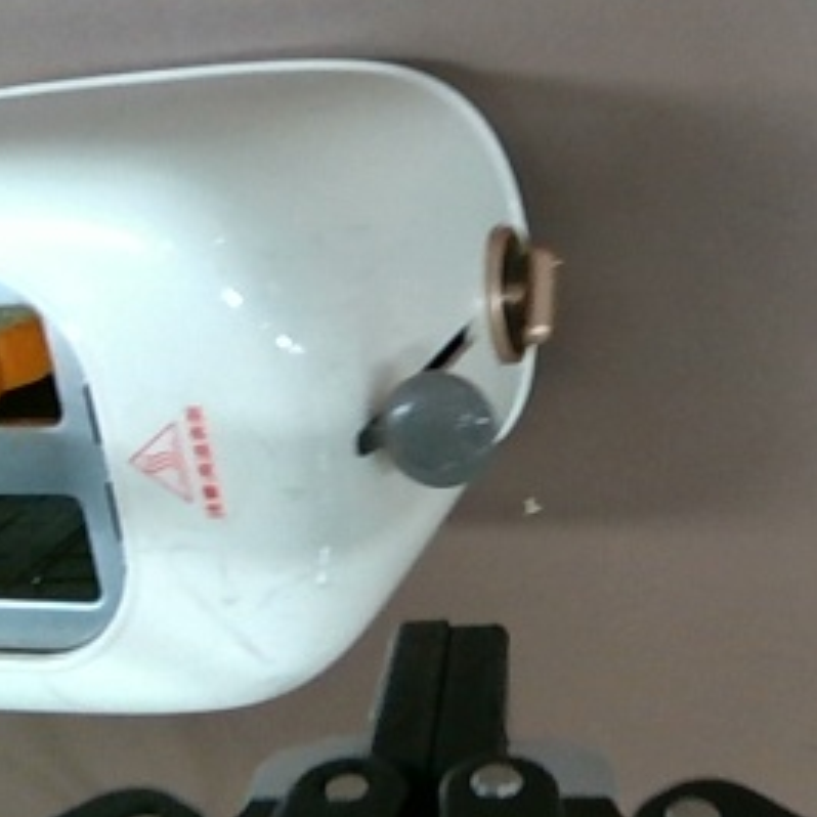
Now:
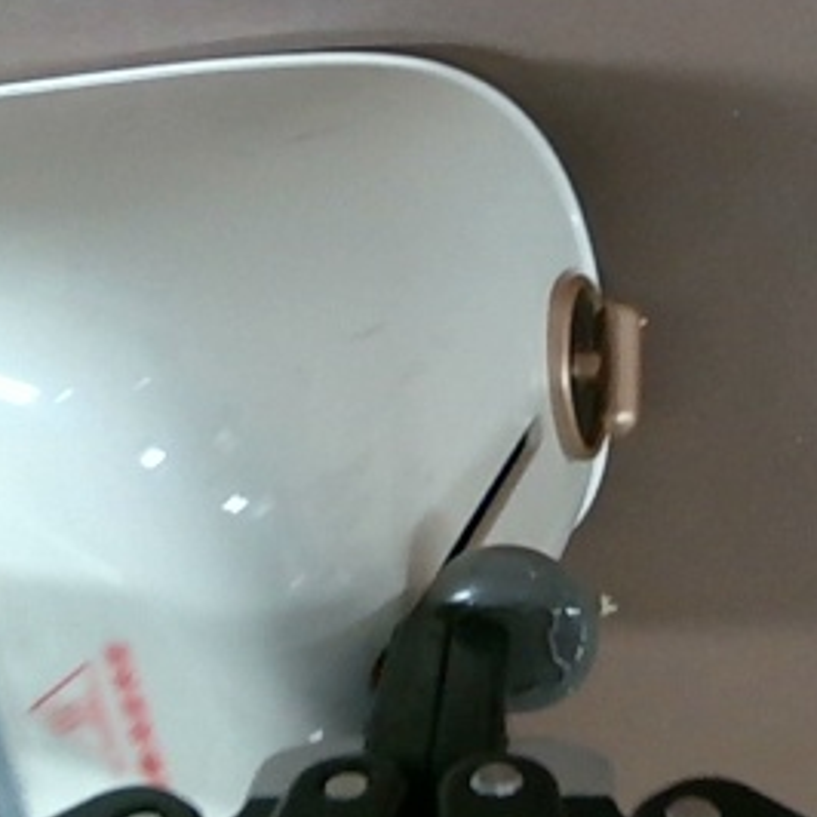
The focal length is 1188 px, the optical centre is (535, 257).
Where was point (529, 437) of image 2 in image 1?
[468, 332]
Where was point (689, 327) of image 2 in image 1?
[598, 281]
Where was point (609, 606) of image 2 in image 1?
[534, 507]
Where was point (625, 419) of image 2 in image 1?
[541, 331]
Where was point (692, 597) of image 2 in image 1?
[598, 500]
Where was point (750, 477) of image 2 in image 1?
[644, 401]
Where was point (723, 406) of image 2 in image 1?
[623, 344]
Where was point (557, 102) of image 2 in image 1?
[501, 103]
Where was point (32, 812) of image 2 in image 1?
[122, 537]
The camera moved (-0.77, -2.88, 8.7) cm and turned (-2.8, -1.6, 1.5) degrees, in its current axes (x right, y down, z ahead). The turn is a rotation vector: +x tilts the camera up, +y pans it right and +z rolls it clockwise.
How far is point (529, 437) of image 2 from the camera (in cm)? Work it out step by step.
Same point in image 1: (468, 332)
Lens distortion: small
With the camera's turn undone = (468, 332) rotated by (2.8, 1.6, -1.5) degrees = (503, 275)
Shift in y = 275 - 437 = -162 px
Pixels from centre = 275 - 257 = 18 px
Depth = (focal length * move down - pixels from centre * move ahead) / shift = (1188 * (-2.88) - 18 * 8.7) / (-162) = (-3421.44 - 156.6) / (-162) = -3578.04 / (-162) = 22.1 cm
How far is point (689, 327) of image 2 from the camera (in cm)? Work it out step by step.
Same point in image 1: (598, 281)
Lens distortion: small
With the camera's turn undone = (598, 281) rotated by (2.8, 1.6, -1.5) degrees = (631, 221)
Shift in y = 221 - 327 = -106 px
Pixels from centre = 221 - 257 = -36 px
Depth = (focal length * move down - pixels from centre * move ahead) / shift = (1188 * (-2.88) - (-36) * 8.7) / (-106) = (-3421.44 - (-313.2)) / (-106) = -3108.24 / (-106) = 29.3 cm
